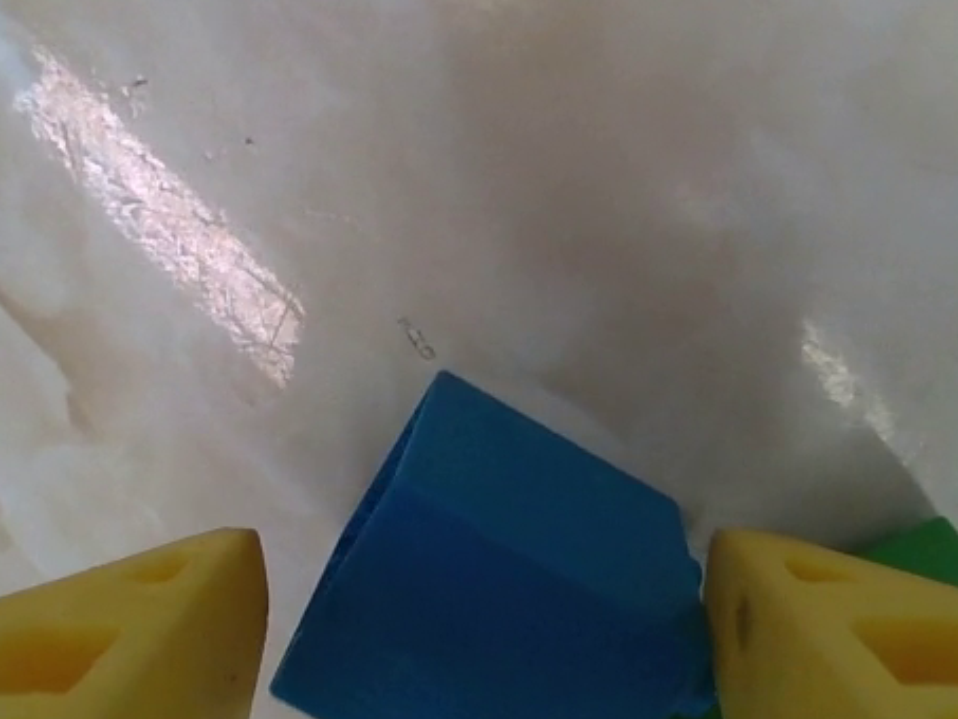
- If the blue brick near column 502, row 599 slides right in the image, does the sideways gap between it and the green brick near column 946, row 557 get smaller?
- Yes.
- Does the green brick near column 946, row 557 sit sideways between the blue brick near column 502, row 599 and the image's left edge?
- No.
